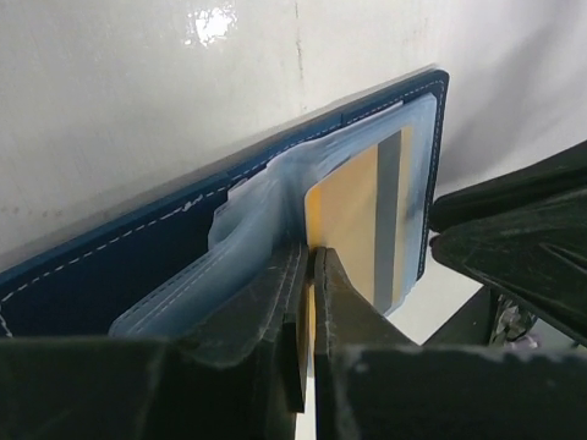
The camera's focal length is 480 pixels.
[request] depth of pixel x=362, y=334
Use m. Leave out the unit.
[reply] 0.079
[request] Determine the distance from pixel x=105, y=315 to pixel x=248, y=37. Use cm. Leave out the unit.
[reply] 7.6
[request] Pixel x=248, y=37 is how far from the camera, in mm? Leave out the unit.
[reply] 116
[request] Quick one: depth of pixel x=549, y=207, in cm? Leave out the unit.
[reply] 15.6
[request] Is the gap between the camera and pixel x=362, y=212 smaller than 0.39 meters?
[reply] yes
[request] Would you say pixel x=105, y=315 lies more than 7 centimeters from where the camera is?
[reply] yes
